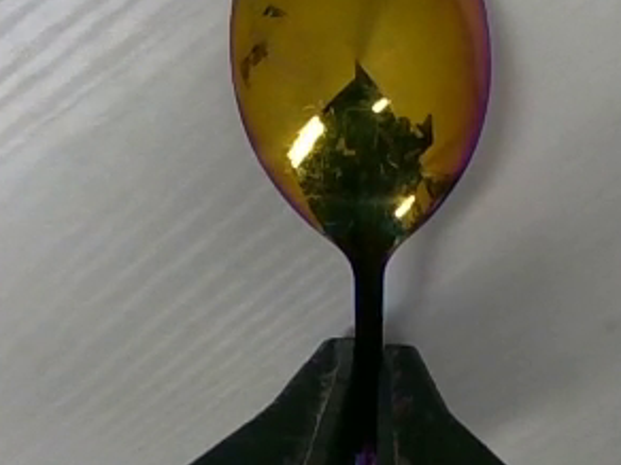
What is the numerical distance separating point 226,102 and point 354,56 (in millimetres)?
28

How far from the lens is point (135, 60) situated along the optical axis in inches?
5.44

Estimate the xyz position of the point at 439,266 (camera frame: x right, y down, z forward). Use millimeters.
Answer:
(22, 6, 141)

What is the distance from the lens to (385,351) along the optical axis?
137 millimetres

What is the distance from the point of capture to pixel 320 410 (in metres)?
0.110

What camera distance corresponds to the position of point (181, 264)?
14.6 centimetres

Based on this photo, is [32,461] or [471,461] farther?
[32,461]

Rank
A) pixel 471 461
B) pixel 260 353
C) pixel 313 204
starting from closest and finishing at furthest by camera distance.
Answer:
1. pixel 471 461
2. pixel 313 204
3. pixel 260 353

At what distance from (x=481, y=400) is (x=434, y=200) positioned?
0.138ft

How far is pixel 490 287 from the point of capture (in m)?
0.140

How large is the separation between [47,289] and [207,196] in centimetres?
3.4

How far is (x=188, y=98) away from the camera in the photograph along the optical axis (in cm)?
13.9

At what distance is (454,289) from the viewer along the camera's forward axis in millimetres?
141

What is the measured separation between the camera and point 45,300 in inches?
5.94

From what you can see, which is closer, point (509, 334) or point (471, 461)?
point (471, 461)

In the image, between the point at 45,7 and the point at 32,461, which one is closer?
the point at 45,7

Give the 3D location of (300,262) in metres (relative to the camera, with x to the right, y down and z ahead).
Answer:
(-0.001, 0.005, 0.143)

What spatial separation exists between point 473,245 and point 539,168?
1.7 cm

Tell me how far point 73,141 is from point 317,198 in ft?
0.149

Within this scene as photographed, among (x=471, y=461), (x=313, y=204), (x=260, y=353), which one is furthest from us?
(x=260, y=353)

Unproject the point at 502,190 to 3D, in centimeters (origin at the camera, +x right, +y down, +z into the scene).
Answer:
(3.2, -0.7, 13.6)

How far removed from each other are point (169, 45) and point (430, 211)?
50 mm

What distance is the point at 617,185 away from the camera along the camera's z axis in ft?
0.438
